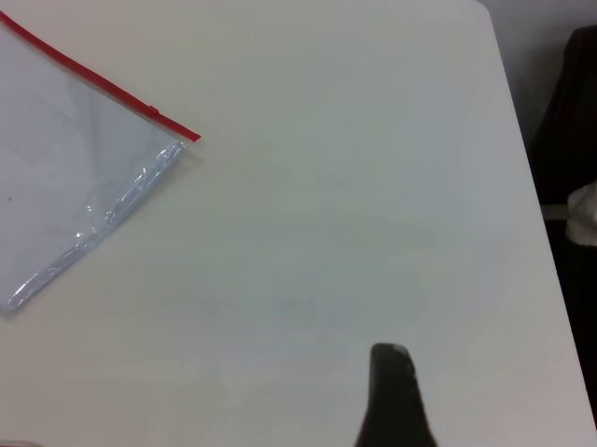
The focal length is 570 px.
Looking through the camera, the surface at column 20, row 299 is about 0.486 meters away.
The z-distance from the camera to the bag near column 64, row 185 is 0.544 meters.
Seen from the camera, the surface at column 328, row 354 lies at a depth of 0.477 meters.
